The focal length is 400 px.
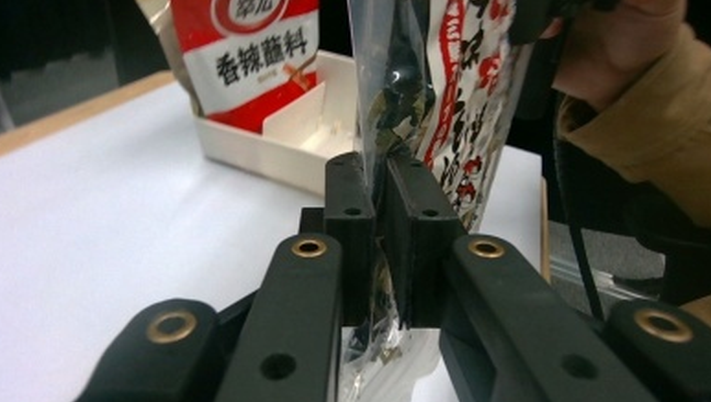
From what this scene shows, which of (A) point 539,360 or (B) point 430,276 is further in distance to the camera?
(B) point 430,276

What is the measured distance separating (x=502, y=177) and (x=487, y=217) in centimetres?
8.8

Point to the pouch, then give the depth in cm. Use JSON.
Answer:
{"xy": [248, 50], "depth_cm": 37.8}

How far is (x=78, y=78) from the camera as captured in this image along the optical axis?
6.816 feet

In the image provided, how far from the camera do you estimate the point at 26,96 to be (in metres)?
1.846

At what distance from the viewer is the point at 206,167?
40.3cm

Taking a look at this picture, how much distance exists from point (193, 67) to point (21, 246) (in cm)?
19.4

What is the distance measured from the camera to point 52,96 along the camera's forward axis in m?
1.881

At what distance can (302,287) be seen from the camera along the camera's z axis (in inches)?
2.57

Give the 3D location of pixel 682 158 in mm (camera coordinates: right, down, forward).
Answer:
(220, -28, 271)

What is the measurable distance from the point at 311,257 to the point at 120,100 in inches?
21.57

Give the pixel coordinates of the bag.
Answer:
[443,68]

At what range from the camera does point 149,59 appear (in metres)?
1.314

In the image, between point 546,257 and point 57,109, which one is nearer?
point 546,257

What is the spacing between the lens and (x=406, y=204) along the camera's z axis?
0.287 ft

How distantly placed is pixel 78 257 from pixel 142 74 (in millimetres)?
1284

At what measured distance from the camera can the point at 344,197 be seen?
9.6 centimetres

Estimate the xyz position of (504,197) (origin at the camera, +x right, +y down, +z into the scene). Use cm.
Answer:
(15.8, -0.4, 42.8)

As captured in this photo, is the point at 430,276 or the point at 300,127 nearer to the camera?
the point at 430,276
